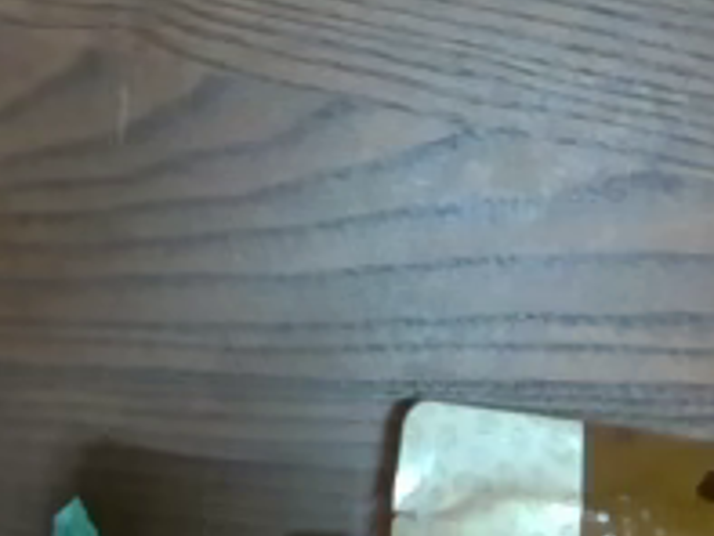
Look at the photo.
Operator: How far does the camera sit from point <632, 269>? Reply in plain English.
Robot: 30.5 cm, roughly.
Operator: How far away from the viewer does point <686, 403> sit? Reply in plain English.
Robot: Approximately 30.7 cm.
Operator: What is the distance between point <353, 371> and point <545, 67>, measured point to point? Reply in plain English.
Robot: About 8.9 cm, straight-line.
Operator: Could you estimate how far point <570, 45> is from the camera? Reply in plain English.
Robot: Point <570, 45> sits about 30.2 cm away.
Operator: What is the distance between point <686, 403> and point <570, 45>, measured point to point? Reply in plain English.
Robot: 9.5 cm or so.
